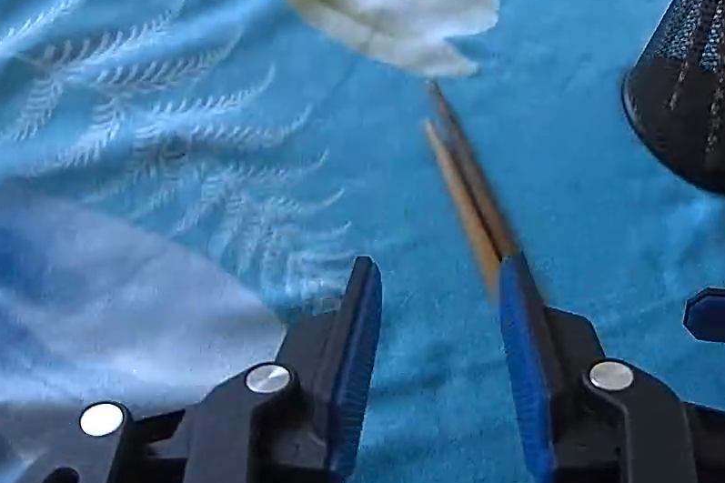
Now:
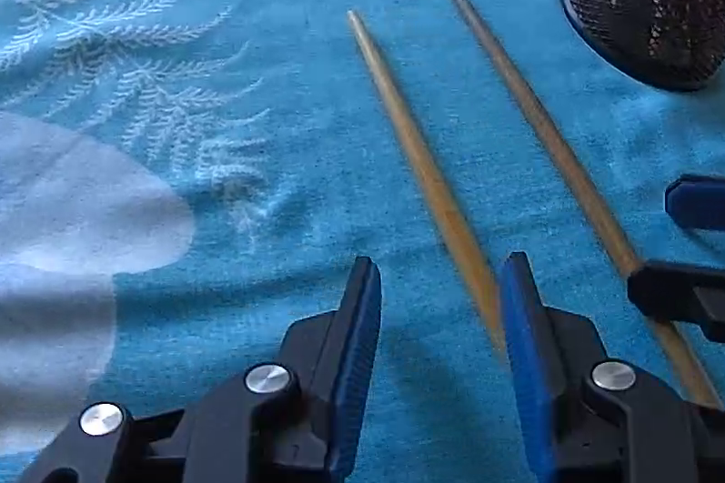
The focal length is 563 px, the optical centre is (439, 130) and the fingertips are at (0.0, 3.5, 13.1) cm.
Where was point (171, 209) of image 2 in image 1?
[264, 323]
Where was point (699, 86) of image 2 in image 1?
out of view
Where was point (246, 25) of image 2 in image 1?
[325, 130]
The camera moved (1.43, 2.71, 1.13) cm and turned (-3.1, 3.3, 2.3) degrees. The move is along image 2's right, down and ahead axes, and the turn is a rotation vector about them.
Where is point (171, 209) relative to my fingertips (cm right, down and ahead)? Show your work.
In image 1: (264, 323)
Lens distortion: too large to triangulate
Depth ≈ 13.3 cm
Right of the camera ≈ -6.9 cm
Down from the camera ≈ 2.1 cm
Offset = (right, down, depth) − fingertips = (-6.9, 2.1, 13.3) − (0.0, 3.5, 13.1) = (-6.9, -1.4, 0.2) cm
Between the fingers? no
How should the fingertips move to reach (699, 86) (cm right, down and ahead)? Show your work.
In image 1: out of view, so can't triangulate
Depth ≈ 22.1 cm
Right of the camera ≈ 11.1 cm
Down from the camera ≈ -1.9 cm
Offset = (right, down, depth) − fingertips = (11.1, -1.9, 22.1) − (0.0, 3.5, 13.1) = (11.1, -5.4, 9.0) cm
Between the fingers? no
